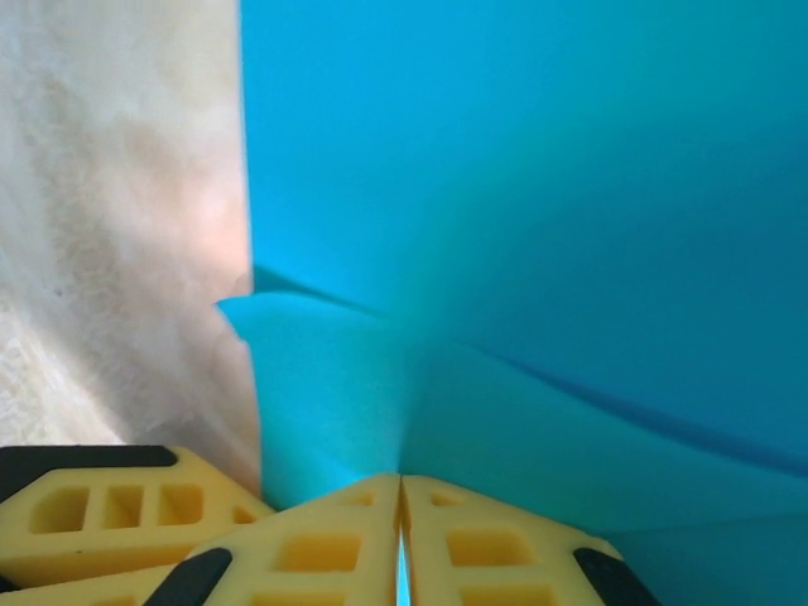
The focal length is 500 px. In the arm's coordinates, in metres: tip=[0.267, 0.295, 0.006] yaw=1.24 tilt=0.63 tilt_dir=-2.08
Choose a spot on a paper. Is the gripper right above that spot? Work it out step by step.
Paper: at (530, 227)
Spot straight below the gripper: (407, 495)
Gap right in the image ≈ 0.021 m
Gap up in the image ≈ 0.054 m
Image right, in the arm's axes = (cos(yaw), sin(yaw)) = (cos(1.24), sin(1.24)) = (0.325, 0.946)
Image up, in the arm's axes = (-sin(yaw), cos(yaw)) = (-0.946, 0.325)
Move = gap right × image right + gap up × image up = 0.021 × (0.325, 0.946) + 0.054 × (-0.946, 0.325) = (-0.044, 0.037) m
Target = tip + move = (0.267, 0.295) + (-0.044, 0.037) = (0.223, 0.332) m
Length of the move = √((-0.044)² + 0.037²) = 0.057 m
Lined up (within 0.02 m)? 0.057 ≥ 0.02, so no
